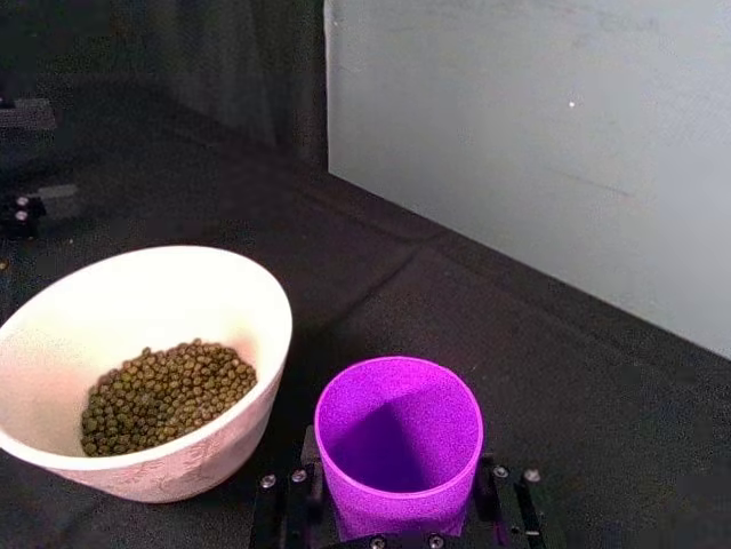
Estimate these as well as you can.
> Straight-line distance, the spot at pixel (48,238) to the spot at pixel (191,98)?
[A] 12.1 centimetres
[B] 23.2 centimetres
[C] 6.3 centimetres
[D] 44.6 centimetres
D
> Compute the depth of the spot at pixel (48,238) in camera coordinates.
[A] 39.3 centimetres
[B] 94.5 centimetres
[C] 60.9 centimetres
A
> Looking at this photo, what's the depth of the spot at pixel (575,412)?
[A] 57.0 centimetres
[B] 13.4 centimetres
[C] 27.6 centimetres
C
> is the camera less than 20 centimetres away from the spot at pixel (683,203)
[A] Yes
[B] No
B
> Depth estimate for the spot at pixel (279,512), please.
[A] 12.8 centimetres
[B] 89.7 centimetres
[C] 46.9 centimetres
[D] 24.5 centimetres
A
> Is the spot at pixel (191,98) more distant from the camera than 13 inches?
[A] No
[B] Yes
B
